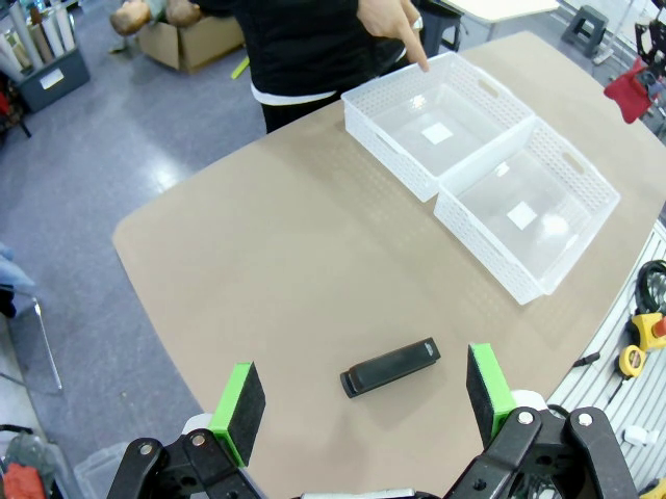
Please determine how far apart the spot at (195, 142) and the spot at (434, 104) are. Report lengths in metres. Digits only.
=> 1.49
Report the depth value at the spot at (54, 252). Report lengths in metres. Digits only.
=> 1.50
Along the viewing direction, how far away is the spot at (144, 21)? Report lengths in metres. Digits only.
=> 1.75
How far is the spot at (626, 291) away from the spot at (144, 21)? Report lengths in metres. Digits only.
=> 2.58
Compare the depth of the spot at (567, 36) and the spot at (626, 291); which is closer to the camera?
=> spot at (626, 291)
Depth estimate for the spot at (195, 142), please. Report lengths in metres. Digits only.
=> 1.81
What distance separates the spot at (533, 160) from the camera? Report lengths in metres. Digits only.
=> 0.63
